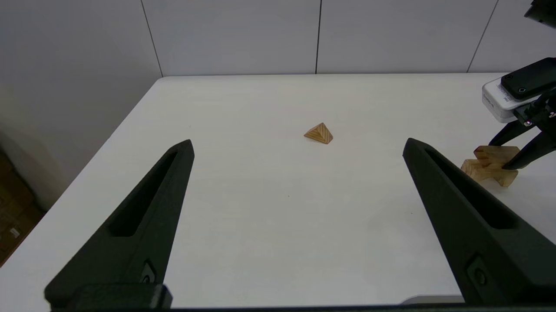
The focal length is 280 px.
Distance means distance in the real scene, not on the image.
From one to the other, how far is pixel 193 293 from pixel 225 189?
149 millimetres

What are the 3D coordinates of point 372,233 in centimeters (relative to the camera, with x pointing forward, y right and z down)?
(34.0, 11.0, 9.1)

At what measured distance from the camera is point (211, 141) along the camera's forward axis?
49.1 cm

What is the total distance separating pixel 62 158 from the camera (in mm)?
916

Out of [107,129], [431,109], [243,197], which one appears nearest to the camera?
[243,197]

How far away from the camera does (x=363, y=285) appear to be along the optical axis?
11.41 inches

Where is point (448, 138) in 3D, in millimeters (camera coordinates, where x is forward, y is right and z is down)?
(495, 297, -38)

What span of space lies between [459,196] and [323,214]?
0.284 m

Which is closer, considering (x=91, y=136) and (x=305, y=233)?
(x=305, y=233)

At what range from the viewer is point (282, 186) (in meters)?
0.403

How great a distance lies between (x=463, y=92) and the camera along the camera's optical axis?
2.064 feet

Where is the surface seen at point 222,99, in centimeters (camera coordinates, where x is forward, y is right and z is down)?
(61.2, -13.0, -13.1)

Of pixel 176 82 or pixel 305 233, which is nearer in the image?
pixel 305 233

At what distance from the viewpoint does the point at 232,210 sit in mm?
368

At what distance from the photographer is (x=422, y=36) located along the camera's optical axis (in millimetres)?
660

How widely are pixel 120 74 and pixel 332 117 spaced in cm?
56.3

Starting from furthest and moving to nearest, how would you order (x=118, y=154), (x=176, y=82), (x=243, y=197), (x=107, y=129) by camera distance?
(x=107, y=129) > (x=176, y=82) > (x=118, y=154) > (x=243, y=197)

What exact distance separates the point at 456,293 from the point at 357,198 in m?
0.151

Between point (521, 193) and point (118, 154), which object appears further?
point (118, 154)

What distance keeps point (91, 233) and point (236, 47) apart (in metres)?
0.509

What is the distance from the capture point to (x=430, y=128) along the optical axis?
0.517 meters

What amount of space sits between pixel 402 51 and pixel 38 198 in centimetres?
134.5

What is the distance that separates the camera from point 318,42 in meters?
0.667
